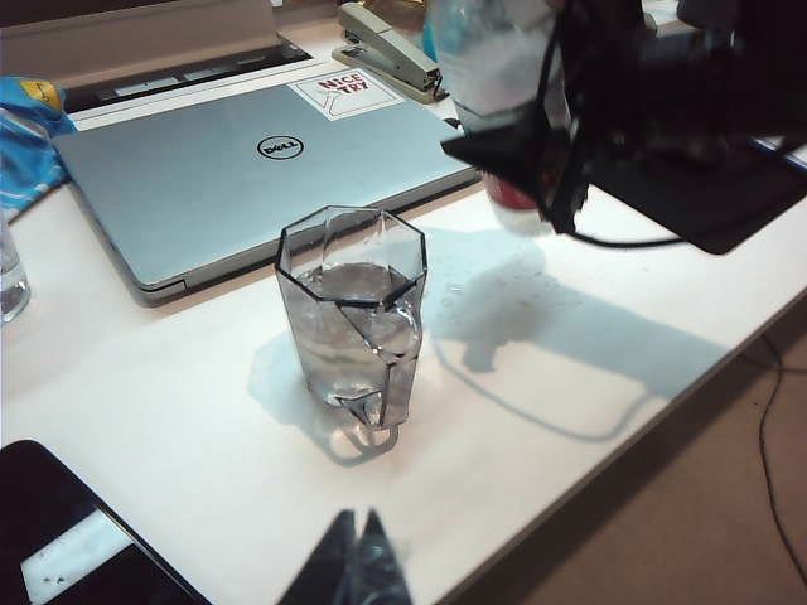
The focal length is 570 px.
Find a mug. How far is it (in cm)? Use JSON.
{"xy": [354, 314], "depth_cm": 26.9}
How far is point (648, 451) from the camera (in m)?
1.198
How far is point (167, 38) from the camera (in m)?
0.658
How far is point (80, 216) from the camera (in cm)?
45.4
